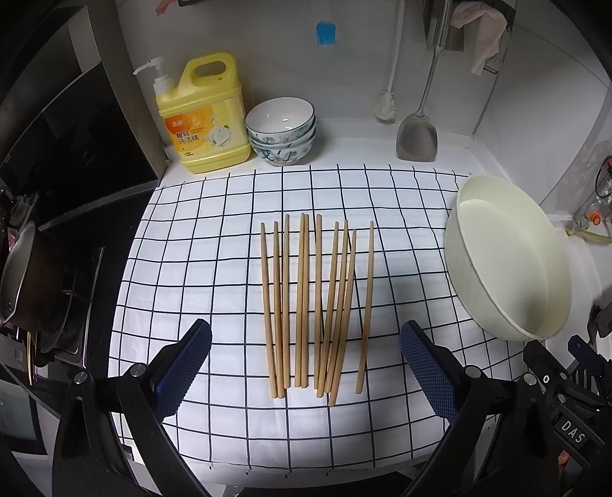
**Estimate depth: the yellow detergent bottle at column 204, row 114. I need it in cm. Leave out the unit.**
29.4

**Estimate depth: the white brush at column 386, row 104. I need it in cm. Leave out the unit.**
37.3

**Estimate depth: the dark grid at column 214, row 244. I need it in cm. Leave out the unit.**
32.7

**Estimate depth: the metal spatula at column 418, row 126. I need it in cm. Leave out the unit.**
35.5

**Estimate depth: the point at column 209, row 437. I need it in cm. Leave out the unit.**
19.8

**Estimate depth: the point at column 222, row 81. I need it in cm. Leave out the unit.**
26.2

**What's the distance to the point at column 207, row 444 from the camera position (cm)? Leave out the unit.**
19.3

